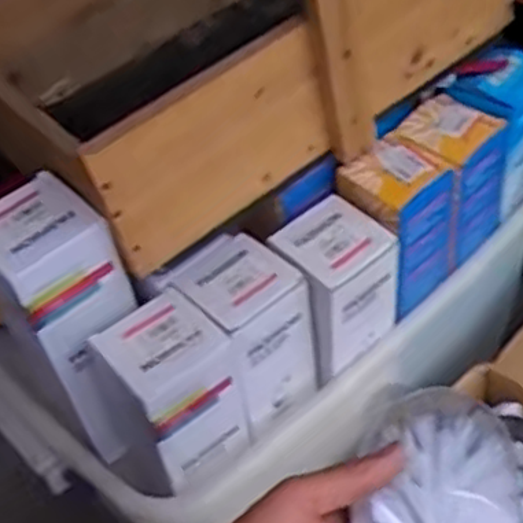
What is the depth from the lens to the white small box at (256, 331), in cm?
71.6
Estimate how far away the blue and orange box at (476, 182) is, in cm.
80.1
